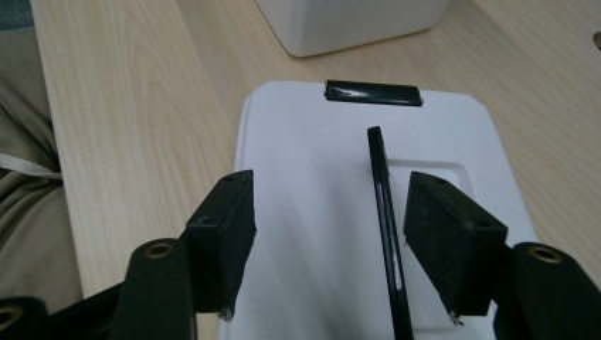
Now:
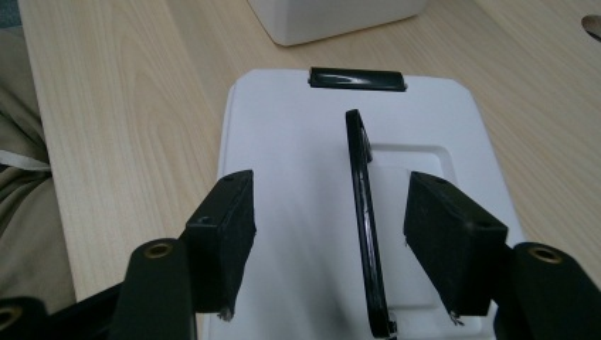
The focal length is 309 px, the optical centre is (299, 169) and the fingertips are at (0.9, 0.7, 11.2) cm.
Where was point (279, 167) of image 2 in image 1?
[294, 179]
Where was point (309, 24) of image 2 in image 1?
[324, 36]
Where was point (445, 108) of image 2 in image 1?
[462, 124]
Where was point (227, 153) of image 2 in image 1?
[243, 165]
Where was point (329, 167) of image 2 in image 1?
[344, 182]
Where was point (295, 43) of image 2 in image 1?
[309, 54]
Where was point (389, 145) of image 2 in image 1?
[406, 161]
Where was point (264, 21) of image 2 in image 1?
[278, 32]
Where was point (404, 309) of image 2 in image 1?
[418, 331]
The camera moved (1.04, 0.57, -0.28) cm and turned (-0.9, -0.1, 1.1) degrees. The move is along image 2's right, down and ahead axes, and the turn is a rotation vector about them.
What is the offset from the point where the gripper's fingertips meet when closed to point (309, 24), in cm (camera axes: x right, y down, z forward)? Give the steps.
Same point in image 1: (324, 36)
Lens distortion: small
Without the rotation = (324, 36) rotated by (0.9, 0.1, -1.1) degrees = (322, 30)
Parallax in x = 322 − 309 = 13 px
Pixels from centre = 322 − 299 = 23 px
Depth = (focal length × move right − pixels from centre × move ahead) / parallax = (309 × 1.04 − 23 × (-0.28)) / 13 = (321.36 − (-6.44)) / 13 = 327.8 / 13 = 25.2 cm
Right of the camera = (x − centre x) × depth / focal length = (309 − 299) × 25.2 / 309 = 0.8 cm
Down from the camera = (y − centre y) × depth / focal length = (24 − 169) × 25.2 / 309 = -11.8 cm
Offset = (right, down, depth) − fingertips = (0.8, -11.8, 25.2) − (0.9, 0.7, 11.2) = (-0.1, -12.5, 14.0) cm
Between the fingers? no
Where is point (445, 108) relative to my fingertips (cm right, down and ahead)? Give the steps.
Same point in image 1: (462, 124)
Lens distortion: small
Without the rotation = (462, 124) rotated by (0.9, 0.1, -1.1) degrees = (462, 116)
Parallax in x = 462 − 445 = 17 px
Pixels from centre = 462 − 299 = 163 px
Depth = (focal length × move right − pixels from centre × move ahead) / parallax = (309 × 1.04 − 163 × (-0.28)) / 17 = (321.36 − (-45.64)) / 17 = 367 / 17 = 21.6 cm
Right of the camera = (x − centre x) × depth / focal length = (445 − 299) × 21.6 / 309 = 10.2 cm
Down from the camera = (y − centre y) × depth / focal length = (108 − 169) × 21.6 / 309 = -4.3 cm
Offset = (right, down, depth) − fingertips = (10.2, -4.3, 21.6) − (0.9, 0.7, 11.2) = (9.3, -5.0, 10.4) cm
Between the fingers? no
